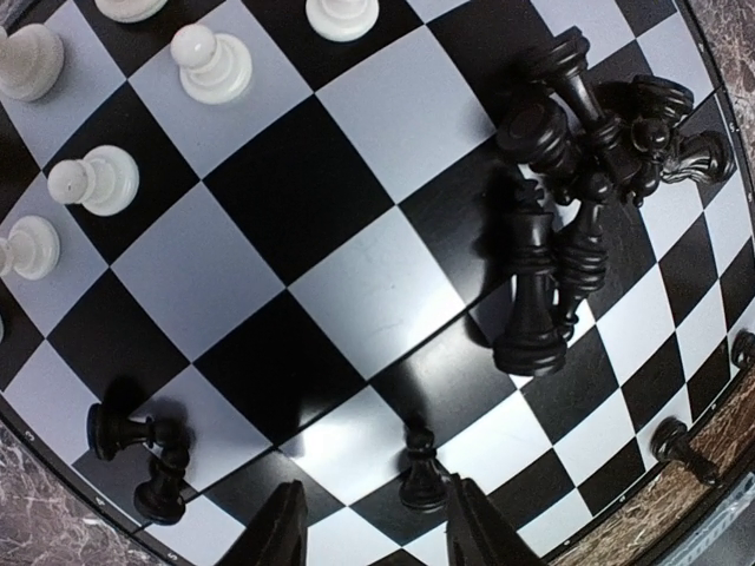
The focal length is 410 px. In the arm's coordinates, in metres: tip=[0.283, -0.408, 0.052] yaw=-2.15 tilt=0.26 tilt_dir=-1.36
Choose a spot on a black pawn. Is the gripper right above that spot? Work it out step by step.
Black pawn: pixel (422, 488)
Going straight down, the gripper lands at: (365, 460)
Offset right in the image ~ 0.014 m
Offset up in the image ~ -0.004 m
Image right, in the arm's axes = (cos(yaw), sin(yaw)) = (cos(-2.15), sin(-2.15)) = (-0.547, -0.837)
Image up, in the arm's axes = (-sin(yaw), cos(yaw)) = (0.837, -0.547)
Move = offset right * image right + offset up * image up = 0.014 * (-0.547, -0.837) + (-0.004) * (0.837, -0.547) = (-0.011, -0.010) m
Target = tip + move = (0.283, -0.408) + (-0.011, -0.010) = (0.272, -0.418) m
Length of the move = sqrt((-0.011)**2 + (-0.010)**2) = 0.015 m
Lined up (within 0.02 m)? 0.015 < 0.02, so yes
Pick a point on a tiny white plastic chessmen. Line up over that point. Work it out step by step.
Tiny white plastic chessmen: pixel (339, 20)
Going straight down, the gripper lands at: (365, 460)
Offset right in the image ~ -0.005 m
Offset up in the image ~ 0.112 m
Image right, in the arm's axes = (cos(yaw), sin(yaw)) = (cos(-2.15), sin(-2.15)) = (-0.547, -0.837)
Image up, in the arm's axes = (-sin(yaw), cos(yaw)) = (0.837, -0.547)
Move = offset right * image right + offset up * image up = -0.005 * (-0.547, -0.837) + 0.112 * (0.837, -0.547) = (0.096, -0.057) m
Target = tip + move = (0.283, -0.408) + (0.096, -0.057) = (0.379, -0.465) m
Length of the move = sqrt(0.096**2 + (-0.057)**2) = 0.112 m
Lined up already (within 0.02 m)? 0.112 >= 0.02, so no
